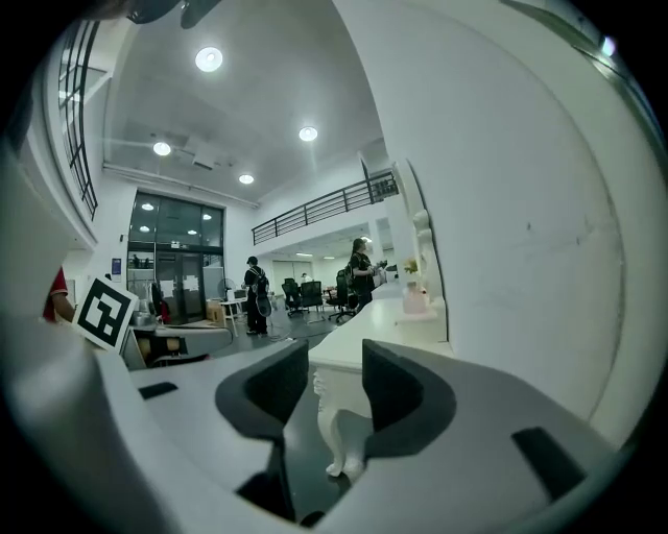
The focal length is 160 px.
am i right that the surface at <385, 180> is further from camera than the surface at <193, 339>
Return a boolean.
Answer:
True
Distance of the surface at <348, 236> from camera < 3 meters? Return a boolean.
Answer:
False
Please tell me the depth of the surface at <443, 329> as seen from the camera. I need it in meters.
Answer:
0.4 meters
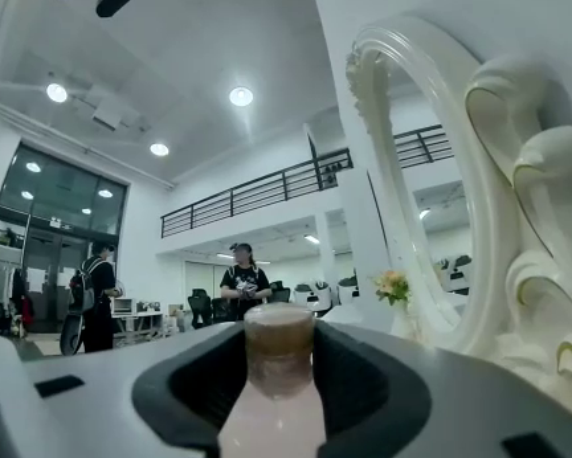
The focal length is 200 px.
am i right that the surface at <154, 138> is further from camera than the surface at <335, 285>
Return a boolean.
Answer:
True
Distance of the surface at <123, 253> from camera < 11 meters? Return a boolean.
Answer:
True
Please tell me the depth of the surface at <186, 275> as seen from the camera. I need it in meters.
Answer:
5.9 meters
